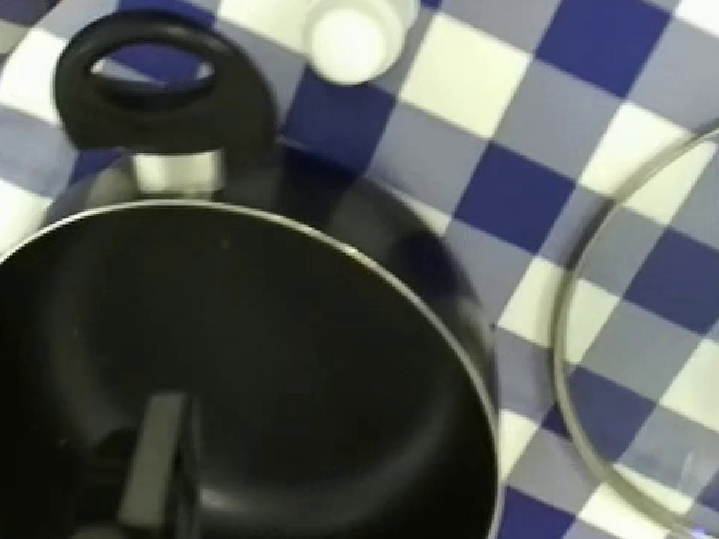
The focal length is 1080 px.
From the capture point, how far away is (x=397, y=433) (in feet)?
1.843

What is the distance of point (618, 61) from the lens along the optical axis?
18.45 inches

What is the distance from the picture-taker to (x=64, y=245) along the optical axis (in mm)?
517

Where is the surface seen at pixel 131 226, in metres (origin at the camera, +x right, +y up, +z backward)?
(-0.113, 0.021, -0.530)

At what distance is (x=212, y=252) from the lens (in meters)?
0.537

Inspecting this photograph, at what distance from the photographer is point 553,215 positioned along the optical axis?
50.5 centimetres

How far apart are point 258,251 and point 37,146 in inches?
4.93

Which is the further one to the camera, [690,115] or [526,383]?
[526,383]

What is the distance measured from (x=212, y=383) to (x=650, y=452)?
0.749 feet

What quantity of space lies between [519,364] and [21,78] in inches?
11.19

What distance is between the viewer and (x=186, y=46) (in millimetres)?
389

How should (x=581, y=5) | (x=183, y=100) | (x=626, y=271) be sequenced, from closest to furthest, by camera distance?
(x=183, y=100), (x=581, y=5), (x=626, y=271)

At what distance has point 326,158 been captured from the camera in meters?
0.502

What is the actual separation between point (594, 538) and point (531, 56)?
0.870 ft

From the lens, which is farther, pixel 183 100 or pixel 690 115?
pixel 690 115

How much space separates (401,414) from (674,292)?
14.6 centimetres

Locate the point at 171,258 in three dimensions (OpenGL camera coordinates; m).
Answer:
(-0.095, 0.006, -0.541)

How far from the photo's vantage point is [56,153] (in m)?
0.539

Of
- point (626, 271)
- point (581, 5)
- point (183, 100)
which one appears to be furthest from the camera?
point (626, 271)

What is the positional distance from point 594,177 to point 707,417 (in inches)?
5.49

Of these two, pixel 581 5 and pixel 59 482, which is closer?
pixel 581 5

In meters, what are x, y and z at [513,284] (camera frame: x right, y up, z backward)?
(0.073, -0.008, -0.524)

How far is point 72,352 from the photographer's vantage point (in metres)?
0.566
